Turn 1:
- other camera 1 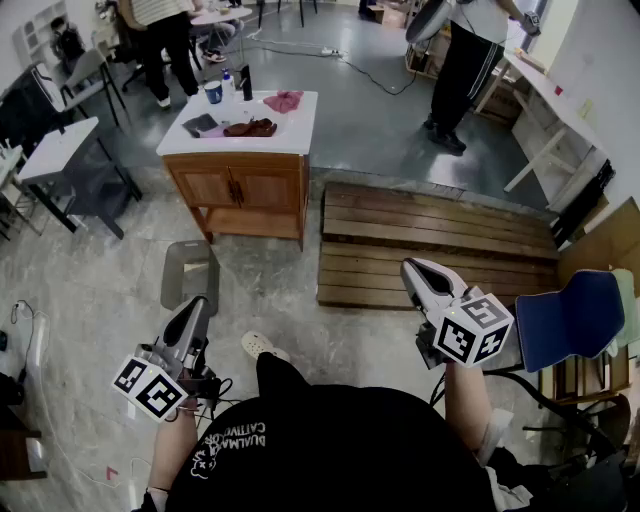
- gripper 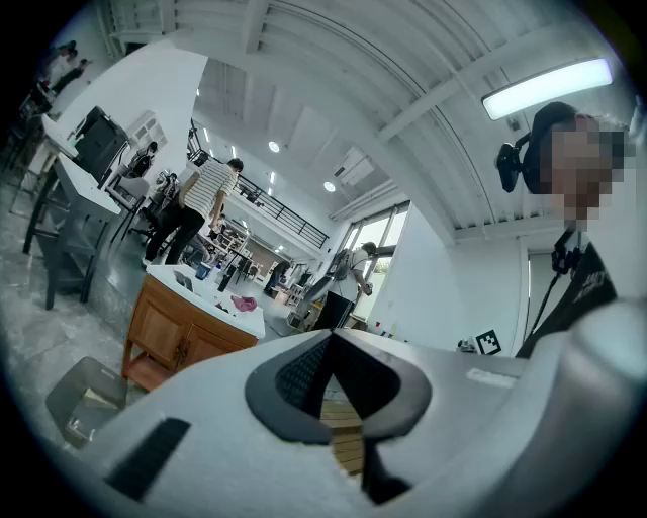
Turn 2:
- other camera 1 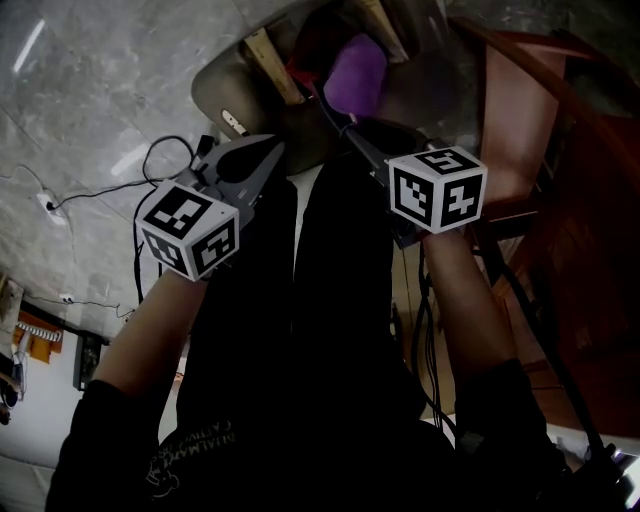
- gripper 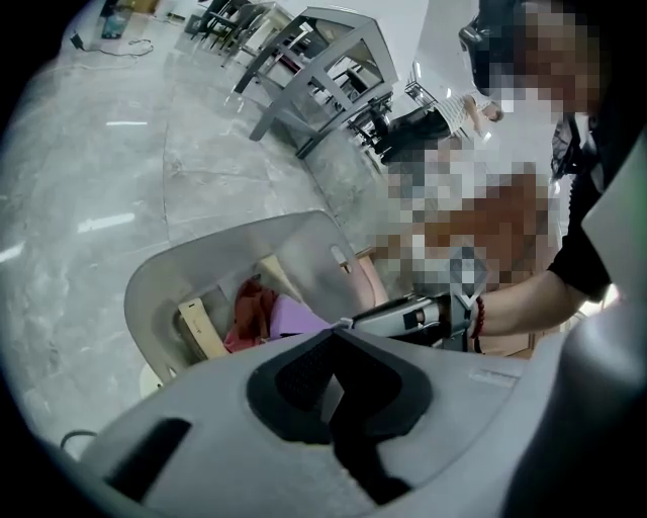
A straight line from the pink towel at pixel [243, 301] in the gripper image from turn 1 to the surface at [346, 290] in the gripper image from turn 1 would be one hundred seventeen centimetres long.
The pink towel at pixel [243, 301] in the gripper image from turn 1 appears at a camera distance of eighty-two centimetres.
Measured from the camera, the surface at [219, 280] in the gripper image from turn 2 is thirty centimetres away.
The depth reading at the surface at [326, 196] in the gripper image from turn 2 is ninety centimetres.
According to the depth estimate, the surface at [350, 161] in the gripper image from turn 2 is seventy-eight centimetres from the camera.
